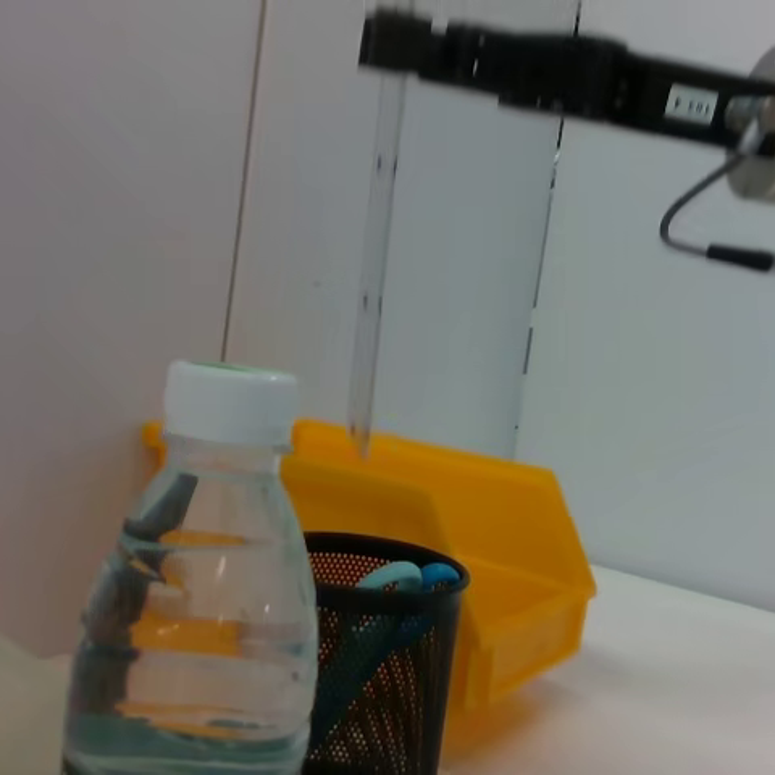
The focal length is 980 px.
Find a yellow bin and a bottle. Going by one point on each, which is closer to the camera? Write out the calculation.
Yellow bin: pixel (490, 512), depth ≈ 56.6 cm
Bottle: pixel (196, 657), depth ≈ 22.8 cm
Depths: 22.8 < 56.6
Answer: bottle
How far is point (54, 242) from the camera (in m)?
0.463
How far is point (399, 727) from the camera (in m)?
0.340
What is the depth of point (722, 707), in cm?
56.4
